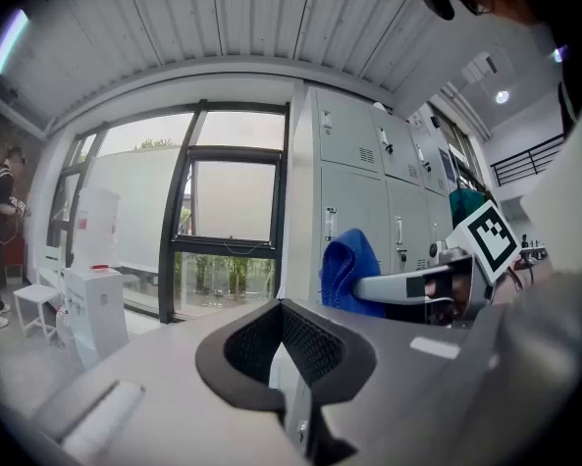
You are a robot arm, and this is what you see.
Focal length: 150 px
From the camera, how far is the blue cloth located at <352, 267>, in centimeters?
15.4 centimeters
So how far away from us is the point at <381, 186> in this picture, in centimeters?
52.4 centimeters
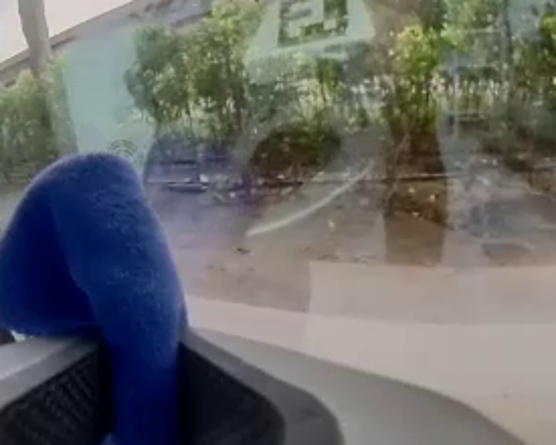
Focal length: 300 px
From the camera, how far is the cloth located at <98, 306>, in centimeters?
8.2 centimeters
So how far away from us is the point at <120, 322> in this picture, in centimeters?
8.1 centimeters
